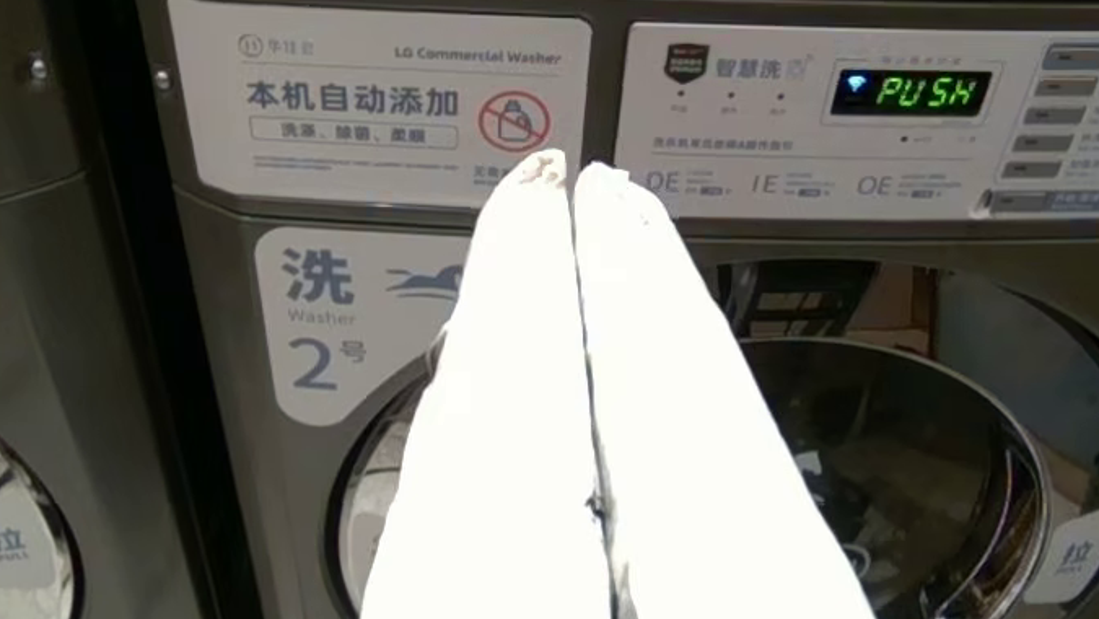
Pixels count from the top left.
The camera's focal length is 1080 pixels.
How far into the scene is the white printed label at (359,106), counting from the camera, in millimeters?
501 mm
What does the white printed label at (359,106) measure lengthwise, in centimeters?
18.7 cm
